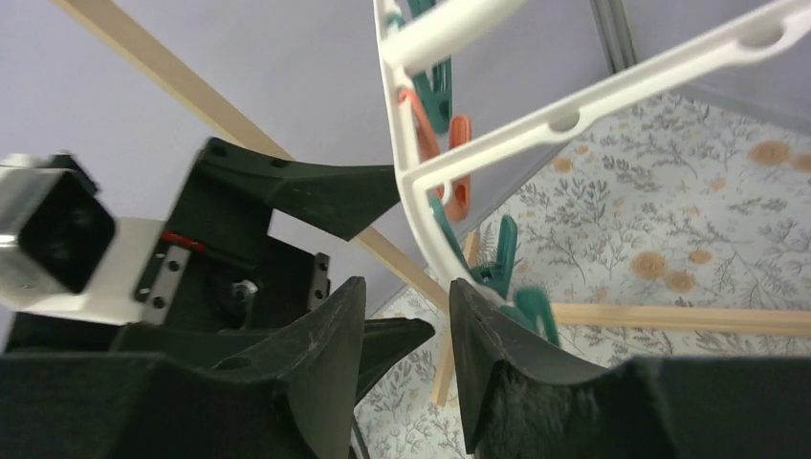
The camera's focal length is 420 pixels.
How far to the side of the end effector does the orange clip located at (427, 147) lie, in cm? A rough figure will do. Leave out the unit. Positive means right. 1
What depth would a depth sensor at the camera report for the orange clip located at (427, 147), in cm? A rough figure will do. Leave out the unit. 21
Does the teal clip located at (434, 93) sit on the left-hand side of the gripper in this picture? no
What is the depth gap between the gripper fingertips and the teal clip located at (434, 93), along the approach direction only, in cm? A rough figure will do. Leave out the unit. 12
